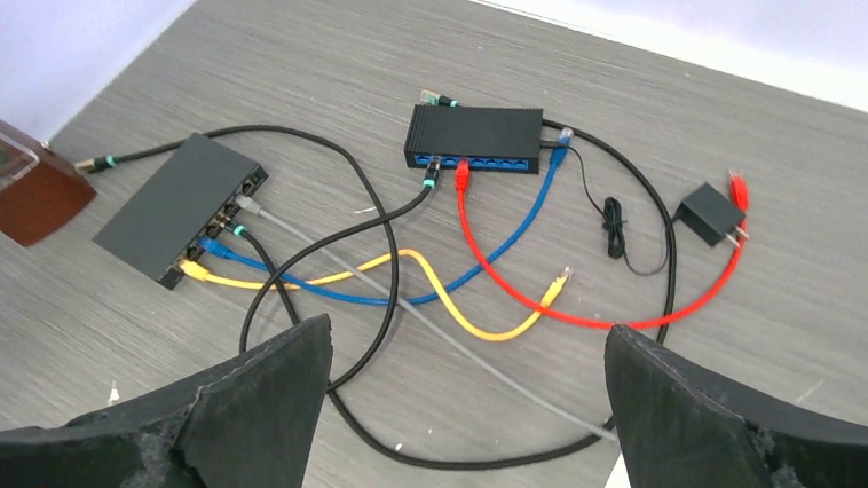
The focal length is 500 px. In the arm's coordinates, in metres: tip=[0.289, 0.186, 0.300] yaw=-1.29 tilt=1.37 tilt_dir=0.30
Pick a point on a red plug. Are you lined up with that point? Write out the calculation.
Red plug: pixel (464, 160)
Going straight down, the gripper lands at: (506, 459)
Gap right in the picture ~ -0.032 m
Gap up in the picture ~ 0.285 m
Picture right, in the arm's axes = (cos(yaw), sin(yaw)) = (cos(-1.29), sin(-1.29)) = (0.277, -0.961)
Picture up, in the arm's axes = (-sin(yaw), cos(yaw)) = (0.961, 0.277)
Move = gap right * picture right + gap up * picture up = -0.032 * (0.277, -0.961) + 0.285 * (0.961, 0.277) = (0.265, 0.110) m
New position = tip + move = (0.289, 0.186) + (0.265, 0.110) = (0.554, 0.296) m
Distance to move = sqrt(0.265**2 + 0.110**2) = 0.287 m
Lined up (within 0.02 m)? 0.287 >= 0.02, so no
